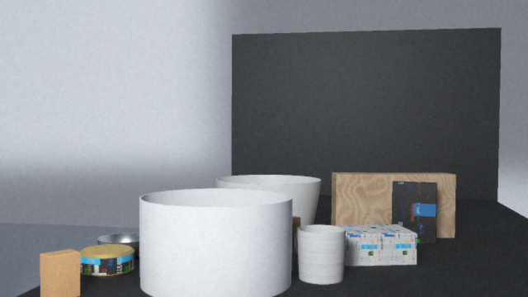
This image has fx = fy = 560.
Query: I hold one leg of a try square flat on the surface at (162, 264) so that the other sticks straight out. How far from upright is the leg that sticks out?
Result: 89°
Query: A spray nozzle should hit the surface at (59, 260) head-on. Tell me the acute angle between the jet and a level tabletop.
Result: 1°
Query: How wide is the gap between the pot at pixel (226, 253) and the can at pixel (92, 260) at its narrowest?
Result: 3.2 cm
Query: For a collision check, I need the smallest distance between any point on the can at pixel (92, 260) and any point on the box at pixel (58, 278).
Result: 7.4 cm
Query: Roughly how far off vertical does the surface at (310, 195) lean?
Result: 9°
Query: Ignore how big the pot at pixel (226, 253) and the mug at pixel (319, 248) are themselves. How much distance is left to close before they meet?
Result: 1.1 cm
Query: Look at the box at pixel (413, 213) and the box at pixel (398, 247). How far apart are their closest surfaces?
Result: 11.3 cm
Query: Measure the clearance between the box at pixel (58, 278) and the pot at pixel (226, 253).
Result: 8.2 cm
